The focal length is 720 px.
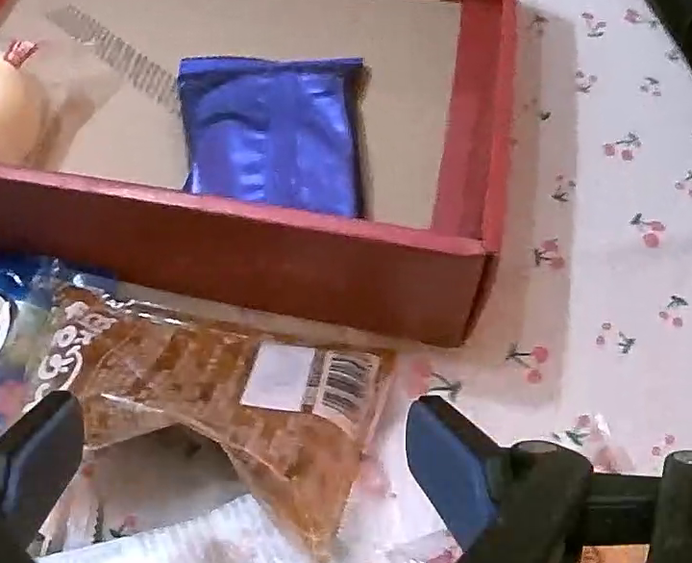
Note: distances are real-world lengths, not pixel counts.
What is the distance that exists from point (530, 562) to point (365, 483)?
0.530 feet

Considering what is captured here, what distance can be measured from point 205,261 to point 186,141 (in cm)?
7.0

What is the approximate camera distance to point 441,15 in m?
0.318

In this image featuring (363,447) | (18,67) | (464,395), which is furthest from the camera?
(18,67)

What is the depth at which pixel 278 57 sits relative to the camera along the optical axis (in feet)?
1.017

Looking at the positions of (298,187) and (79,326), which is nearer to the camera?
(79,326)

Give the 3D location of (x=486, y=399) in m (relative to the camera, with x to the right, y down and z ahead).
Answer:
(0.048, 0.040, 0.240)

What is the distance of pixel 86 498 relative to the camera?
22.5cm

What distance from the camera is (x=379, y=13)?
32.1 cm

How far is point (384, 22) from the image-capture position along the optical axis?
0.317 metres

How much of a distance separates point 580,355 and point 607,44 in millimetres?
160

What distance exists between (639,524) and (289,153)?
0.204 m

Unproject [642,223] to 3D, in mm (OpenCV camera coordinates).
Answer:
(119, -21, 269)

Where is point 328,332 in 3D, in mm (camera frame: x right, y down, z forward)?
(-6, 18, 251)

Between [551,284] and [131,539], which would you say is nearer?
[131,539]

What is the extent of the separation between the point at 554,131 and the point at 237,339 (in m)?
0.160

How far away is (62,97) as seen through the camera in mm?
303

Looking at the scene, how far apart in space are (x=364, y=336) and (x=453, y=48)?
142 millimetres

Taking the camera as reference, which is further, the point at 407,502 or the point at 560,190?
the point at 560,190

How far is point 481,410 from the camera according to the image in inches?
9.36

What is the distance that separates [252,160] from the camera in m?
0.263

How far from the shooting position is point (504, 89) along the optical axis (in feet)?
0.692

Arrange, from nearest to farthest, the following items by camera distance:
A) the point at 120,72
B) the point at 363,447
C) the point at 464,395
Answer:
the point at 363,447
the point at 464,395
the point at 120,72
